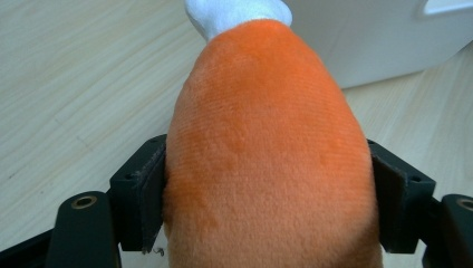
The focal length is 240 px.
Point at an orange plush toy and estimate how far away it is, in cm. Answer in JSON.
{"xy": [270, 198], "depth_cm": 5.9}
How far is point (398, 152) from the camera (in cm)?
20.6
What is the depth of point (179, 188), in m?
0.069
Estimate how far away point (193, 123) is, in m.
0.070
